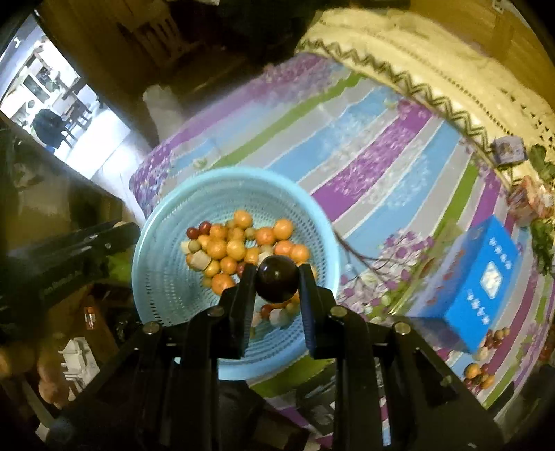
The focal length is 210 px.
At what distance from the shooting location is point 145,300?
0.30 metres

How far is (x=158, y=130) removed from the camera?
1.20 m

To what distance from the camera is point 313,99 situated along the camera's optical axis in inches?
20.97

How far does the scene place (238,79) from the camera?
3.011 ft

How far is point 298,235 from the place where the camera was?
1.276 feet

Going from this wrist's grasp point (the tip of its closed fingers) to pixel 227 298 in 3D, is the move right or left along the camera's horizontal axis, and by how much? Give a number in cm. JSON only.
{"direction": "left", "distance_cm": 2.3}

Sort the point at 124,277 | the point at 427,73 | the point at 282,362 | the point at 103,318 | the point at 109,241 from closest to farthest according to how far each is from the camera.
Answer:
the point at 109,241 < the point at 282,362 < the point at 427,73 < the point at 103,318 < the point at 124,277

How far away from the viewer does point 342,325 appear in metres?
0.07

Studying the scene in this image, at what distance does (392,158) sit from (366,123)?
0.405 ft

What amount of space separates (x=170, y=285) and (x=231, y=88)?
98.2cm

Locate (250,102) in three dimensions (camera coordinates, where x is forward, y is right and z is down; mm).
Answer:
(584, -72, -364)

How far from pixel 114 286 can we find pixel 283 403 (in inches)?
34.10

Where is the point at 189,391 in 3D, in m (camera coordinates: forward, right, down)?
(0.042, -0.024, 0.048)

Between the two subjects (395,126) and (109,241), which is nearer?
(109,241)

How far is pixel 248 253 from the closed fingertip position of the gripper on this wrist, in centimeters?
26.1

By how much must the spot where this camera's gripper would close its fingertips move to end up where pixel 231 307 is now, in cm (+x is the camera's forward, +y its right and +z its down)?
(-4.4, -2.0, 0.1)

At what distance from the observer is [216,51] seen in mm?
942

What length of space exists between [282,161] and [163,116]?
1111 mm

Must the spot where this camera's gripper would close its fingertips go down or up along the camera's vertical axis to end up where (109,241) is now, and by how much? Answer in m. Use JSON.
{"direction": "up", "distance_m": 0.021}

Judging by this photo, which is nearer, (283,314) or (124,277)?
(283,314)

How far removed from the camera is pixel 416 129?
1.485 feet

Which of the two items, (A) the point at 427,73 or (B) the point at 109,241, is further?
(A) the point at 427,73

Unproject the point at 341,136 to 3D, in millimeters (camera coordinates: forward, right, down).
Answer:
(479, 165, -207)

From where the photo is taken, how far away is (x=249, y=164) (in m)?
0.49

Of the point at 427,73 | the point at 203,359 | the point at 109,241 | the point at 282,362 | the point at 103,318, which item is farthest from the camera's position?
the point at 103,318

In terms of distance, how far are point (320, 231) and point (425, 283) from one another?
19.8 cm

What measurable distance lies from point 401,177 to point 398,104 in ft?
0.92
